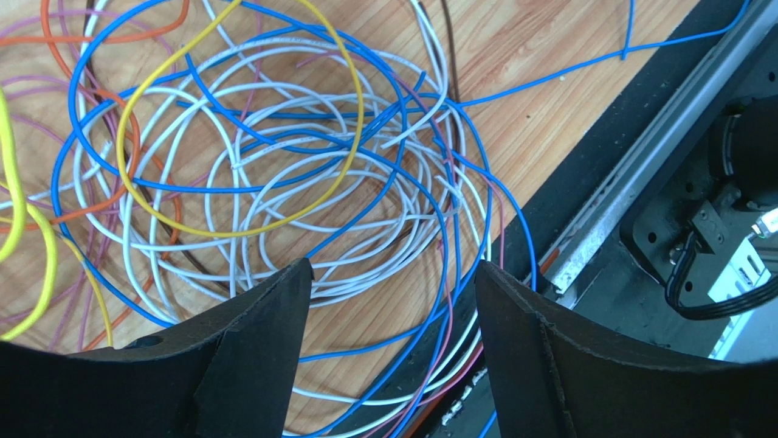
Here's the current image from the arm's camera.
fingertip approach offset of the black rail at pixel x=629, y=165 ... 9 centimeters
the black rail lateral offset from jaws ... 14 centimeters right
